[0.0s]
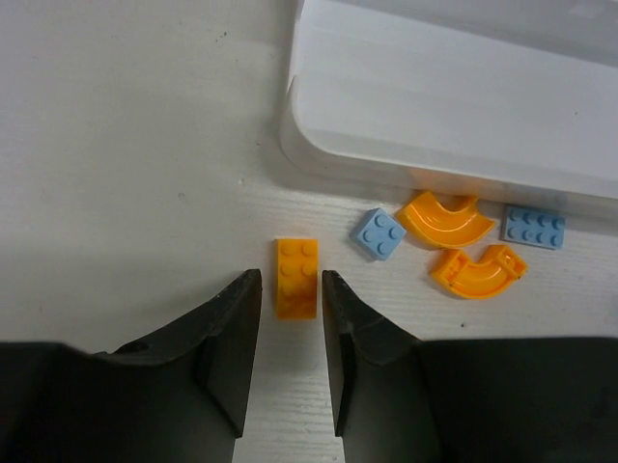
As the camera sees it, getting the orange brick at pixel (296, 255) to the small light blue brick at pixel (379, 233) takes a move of 3.3 cm right, 0.8 cm up and 0.5 cm forward.
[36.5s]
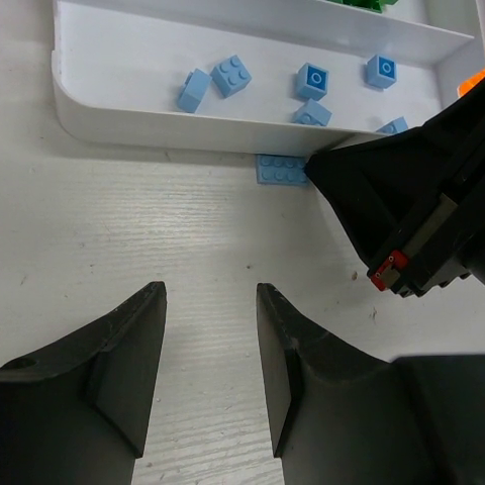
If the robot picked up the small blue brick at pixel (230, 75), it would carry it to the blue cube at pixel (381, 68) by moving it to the right in the frame.
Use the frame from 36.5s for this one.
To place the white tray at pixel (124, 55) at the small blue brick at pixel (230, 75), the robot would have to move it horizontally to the right in the image.
